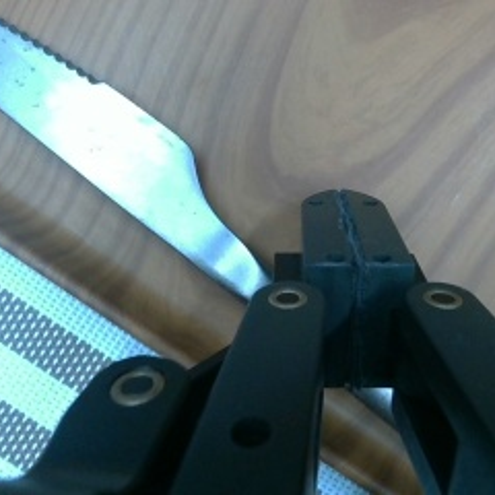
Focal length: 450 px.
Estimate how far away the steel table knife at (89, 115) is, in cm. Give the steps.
Physical size ≈ 2.0 cm
Edges: (58, 154), (110, 89)
Size in pixels = √((110 − 58)² + (154 − 89)²) = 83 px
Distance from the camera = focal length × physical size / size in pixels = 450 × 2.0 / 83 = 10.8 cm
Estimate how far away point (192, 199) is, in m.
0.11
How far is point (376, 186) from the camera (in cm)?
11.4
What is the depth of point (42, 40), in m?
0.11
